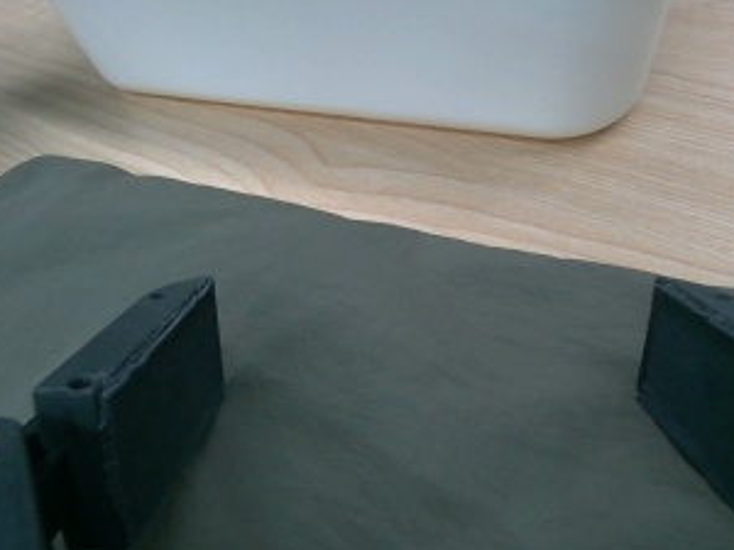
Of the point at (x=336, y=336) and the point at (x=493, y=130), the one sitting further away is the point at (x=493, y=130).
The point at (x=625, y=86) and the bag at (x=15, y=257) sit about 219 millimeters from each other.
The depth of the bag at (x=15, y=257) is 191 millimeters.
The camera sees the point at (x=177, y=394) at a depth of 84 millimeters.
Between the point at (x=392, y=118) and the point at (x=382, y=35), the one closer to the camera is the point at (x=382, y=35).
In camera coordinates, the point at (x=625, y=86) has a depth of 175 millimeters.
